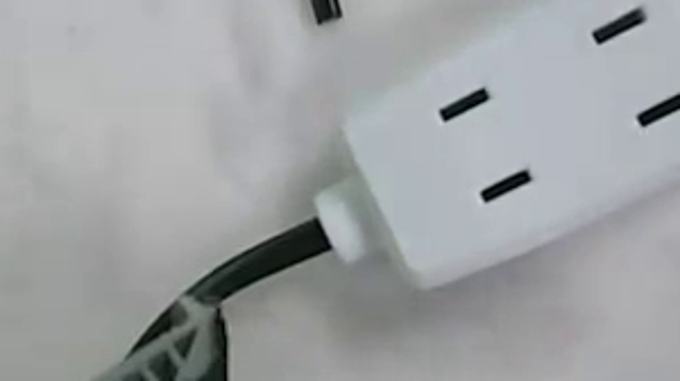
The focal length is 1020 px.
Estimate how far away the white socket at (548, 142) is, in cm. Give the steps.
Physical size ~ 2.7 cm
Opposite edges: (491, 28), (589, 223)
Size in pixels = sqrt((589 - 491)**2 + (223 - 28)**2) = 218 px
Distance from the camera = focal length * physical size / size in pixels = 1020 * 2.7 / 218 = 12.6 cm
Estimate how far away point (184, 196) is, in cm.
15.7
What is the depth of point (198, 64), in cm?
15.7
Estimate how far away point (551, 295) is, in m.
0.146
